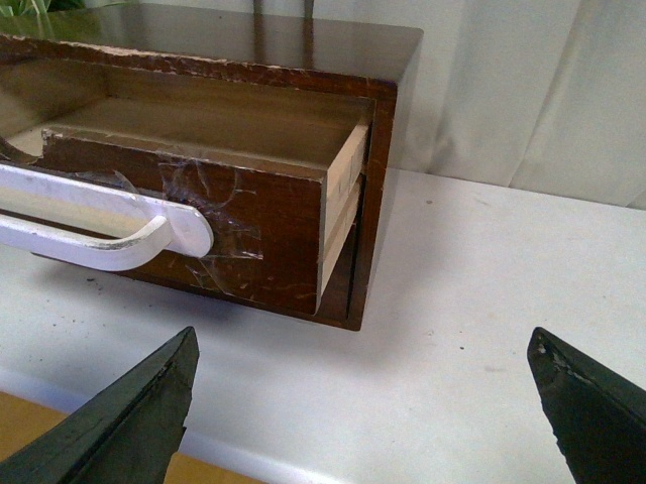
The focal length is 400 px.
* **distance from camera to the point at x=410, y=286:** 41.6 centimeters
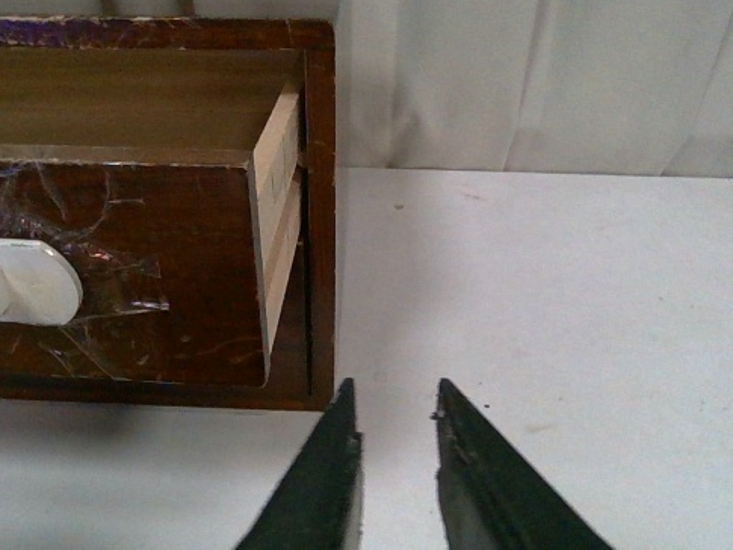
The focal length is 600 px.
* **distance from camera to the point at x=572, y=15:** 54.0 centimeters
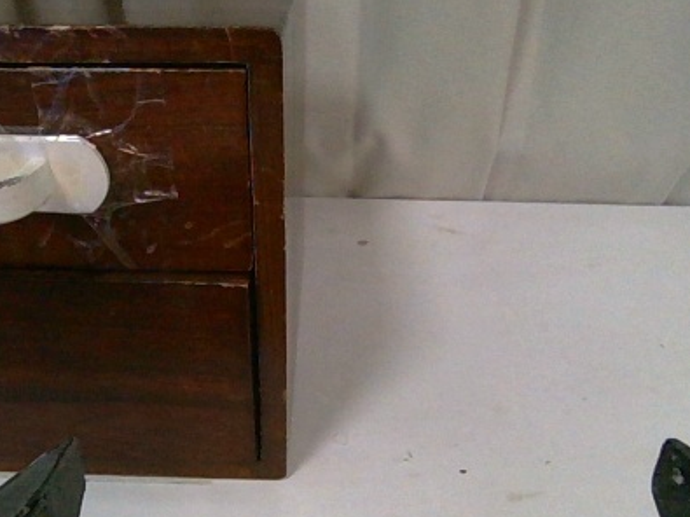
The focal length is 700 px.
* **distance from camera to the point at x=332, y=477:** 34.3 centimeters
